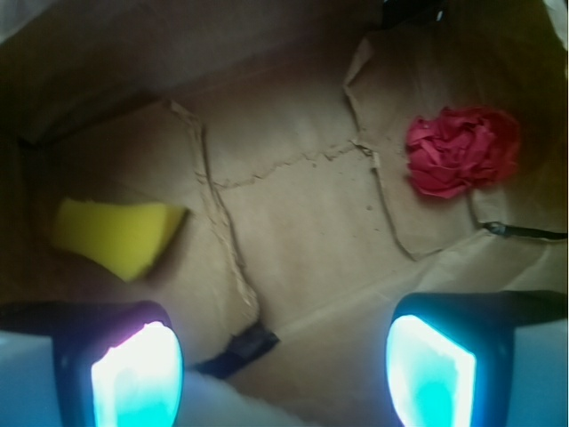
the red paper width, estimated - 66 mm
